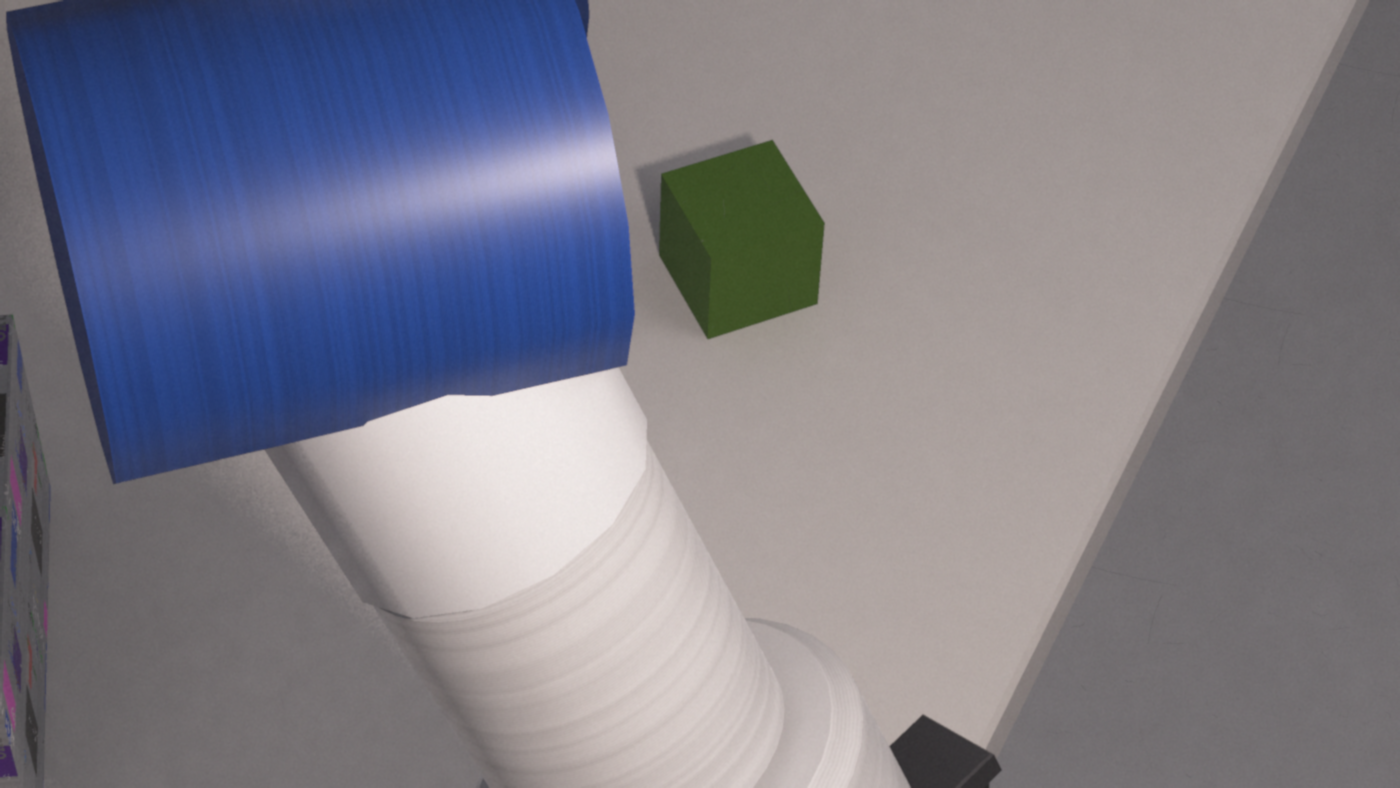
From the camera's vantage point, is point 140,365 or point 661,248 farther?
point 661,248

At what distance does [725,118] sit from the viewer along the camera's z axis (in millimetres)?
980

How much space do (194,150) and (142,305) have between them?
0.03 m

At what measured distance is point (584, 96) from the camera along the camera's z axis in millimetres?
496

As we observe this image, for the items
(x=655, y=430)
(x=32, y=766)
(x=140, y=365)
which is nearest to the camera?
(x=140, y=365)

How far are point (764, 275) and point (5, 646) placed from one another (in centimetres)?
25.7

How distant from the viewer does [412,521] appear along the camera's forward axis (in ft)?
1.74

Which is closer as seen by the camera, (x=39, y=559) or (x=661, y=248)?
(x=39, y=559)

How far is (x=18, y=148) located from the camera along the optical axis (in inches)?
37.95

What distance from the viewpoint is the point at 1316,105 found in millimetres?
1026

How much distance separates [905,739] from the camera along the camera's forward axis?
66.2 centimetres

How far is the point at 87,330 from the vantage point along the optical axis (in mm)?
481

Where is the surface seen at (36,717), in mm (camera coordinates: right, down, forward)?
(-172, 84, 815)

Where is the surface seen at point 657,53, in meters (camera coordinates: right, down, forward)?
(-0.014, -0.108, 0.998)

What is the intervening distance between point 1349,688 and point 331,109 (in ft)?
4.38

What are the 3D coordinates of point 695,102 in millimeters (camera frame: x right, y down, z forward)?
(-1, -91, 984)

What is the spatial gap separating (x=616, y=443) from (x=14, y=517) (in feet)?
0.98

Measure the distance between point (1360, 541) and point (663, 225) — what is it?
0.97 meters

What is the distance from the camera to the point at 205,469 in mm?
888

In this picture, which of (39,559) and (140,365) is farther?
(39,559)

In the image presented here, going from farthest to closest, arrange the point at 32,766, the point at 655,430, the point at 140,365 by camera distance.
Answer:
the point at 655,430, the point at 32,766, the point at 140,365

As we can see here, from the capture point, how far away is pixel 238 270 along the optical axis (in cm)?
48.5

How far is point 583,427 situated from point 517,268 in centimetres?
4.8
